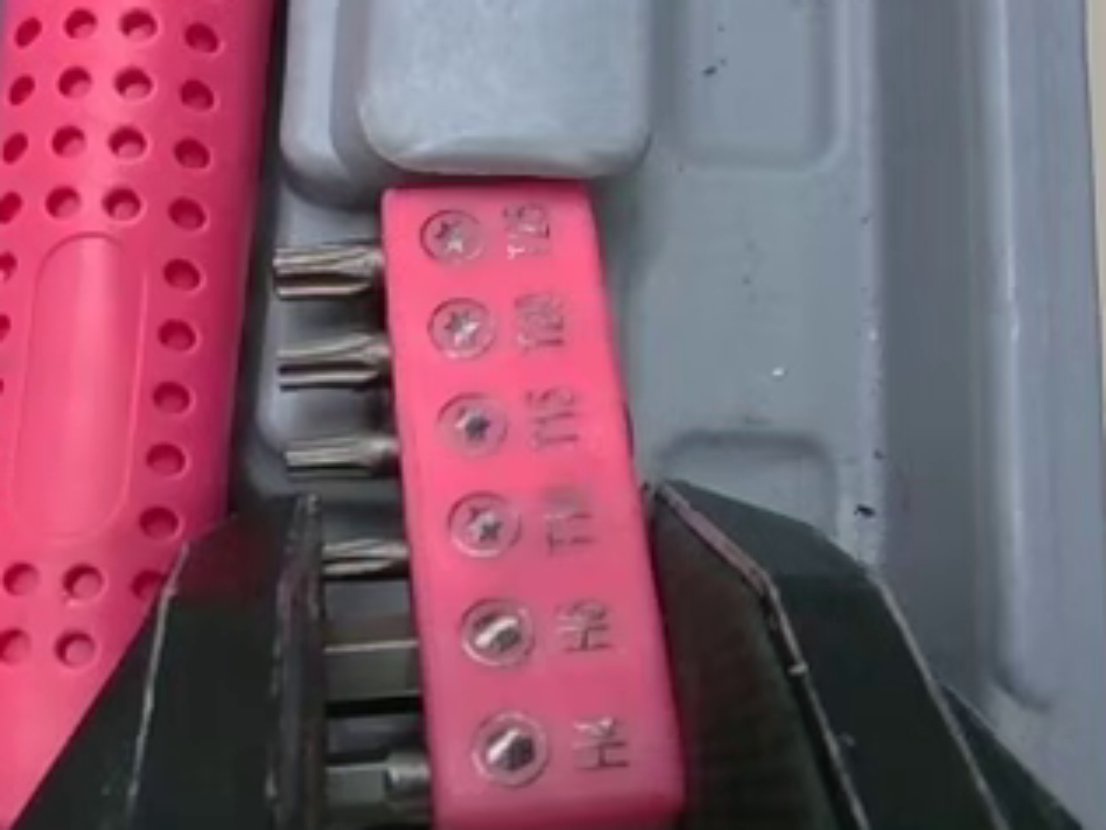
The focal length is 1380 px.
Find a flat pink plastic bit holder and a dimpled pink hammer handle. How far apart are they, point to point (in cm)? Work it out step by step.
Flat pink plastic bit holder: pixel (533, 530), depth: about 9.6 cm
Dimpled pink hammer handle: pixel (113, 313), depth: about 10.0 cm
Offset in the image plane: about 3.4 cm
Depth offset = 10.0 - 9.6 = 0.4 cm
Distance = sqrt(offset in the image plane^2 + depth offset^2) = sqrt(3.4^2 + 0.4^2) = 3.4 cm
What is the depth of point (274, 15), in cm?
11.1
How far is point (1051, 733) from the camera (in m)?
0.089
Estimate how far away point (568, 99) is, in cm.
10.2
